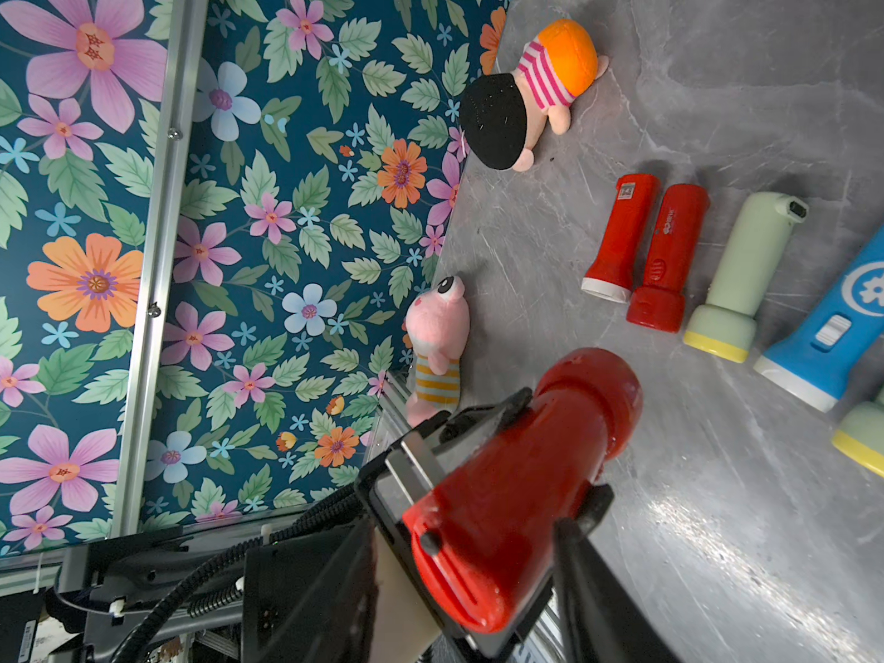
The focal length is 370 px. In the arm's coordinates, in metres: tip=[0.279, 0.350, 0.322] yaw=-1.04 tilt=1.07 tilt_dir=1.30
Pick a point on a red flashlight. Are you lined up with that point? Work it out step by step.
Red flashlight: at (658, 302)
Where the gripper would land if it went straight down: (457, 539)
Gap right in the image ≈ -0.055 m (measured in the arm's xy plane; from this camera angle, the point appears right of the landing spot)
Gap up in the image ≈ 0.118 m
Image right, in the arm's axes = (cos(yaw), sin(yaw)) = (cos(-1.04), sin(-1.04)) = (0.506, -0.862)
Image up, in the arm's axes = (-sin(yaw), cos(yaw)) = (0.862, 0.506)
Move = gap right × image right + gap up × image up = -0.055 × (0.506, -0.862) + 0.118 × (0.862, 0.506) = (0.074, 0.107) m
Target = tip + move = (0.279, 0.350) + (0.074, 0.107) = (0.353, 0.457) m
Length of the move = √(0.074² + 0.107²) = 0.130 m
Lined up (within 0.02 m)? 0.130 ≥ 0.02, so no
